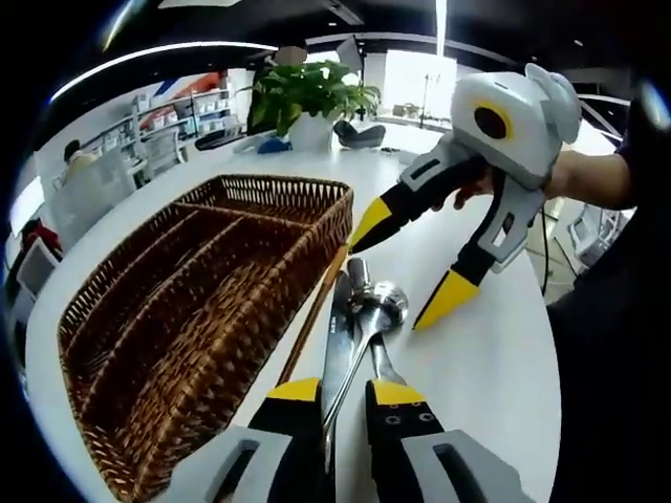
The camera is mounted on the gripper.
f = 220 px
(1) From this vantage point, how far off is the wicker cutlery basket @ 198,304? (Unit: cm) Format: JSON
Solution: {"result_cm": 16.1}
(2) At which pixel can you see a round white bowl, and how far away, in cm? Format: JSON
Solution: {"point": null, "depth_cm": null}
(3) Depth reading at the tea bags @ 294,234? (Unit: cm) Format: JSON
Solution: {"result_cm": null}
